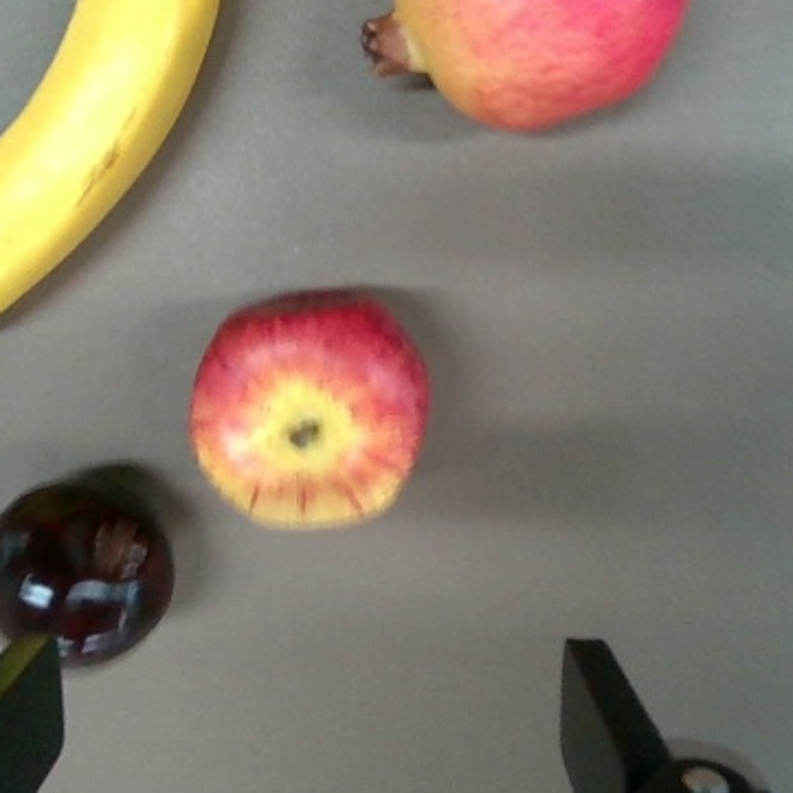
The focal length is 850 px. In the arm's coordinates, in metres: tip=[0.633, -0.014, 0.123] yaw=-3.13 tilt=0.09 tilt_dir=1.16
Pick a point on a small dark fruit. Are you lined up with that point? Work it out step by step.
Small dark fruit: at (77, 556)
Spot straight below the gripper: (350, 474)
Gap right in the image ~ -0.081 m
Gap up in the image ~ -0.012 m
Image right, in the arm's axes = (cos(yaw), sin(yaw)) = (cos(-3.13), sin(-3.13)) = (-1.000, -0.012)
Image up, in the arm's axes = (-sin(yaw), cos(yaw)) = (0.012, -1.000)
Move = gap right * image right + gap up * image up = -0.081 * (-1.000, -0.012) + (-0.012) * (0.012, -1.000) = (0.081, 0.013) m
Goal = tip + move = (0.633, -0.014) + (0.081, 0.013) = (0.714, -0.001) m
Distance to move = sqrt(0.081**2 + 0.013**2) = 0.082 m
Lined up (within 0.02 m)? 0.082 >= 0.02, so no
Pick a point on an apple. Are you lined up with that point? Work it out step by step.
Apple: at (306, 425)
Spot straight below the gripper: (350, 474)
Gap right in the image ~ -0.008 m
Gap up in the image ~ 0.033 m
Image right, in the arm's axes = (cos(yaw), sin(yaw)) = (cos(-3.13), sin(-3.13)) = (-1.000, -0.012)
Image up, in the arm's axes = (-sin(yaw), cos(yaw)) = (0.012, -1.000)
Move = gap right * image right + gap up * image up = -0.008 * (-1.000, -0.012) + 0.033 * (0.012, -1.000) = (0.008, -0.033) m
Goal = tip + move = (0.633, -0.014) + (0.008, -0.033) = (0.641, -0.047) m
Distance to move = sqrt(0.008**2 + (-0.033)**2) = 0.034 m
Lined up (within 0.02 m)? 0.034 >= 0.02, so no
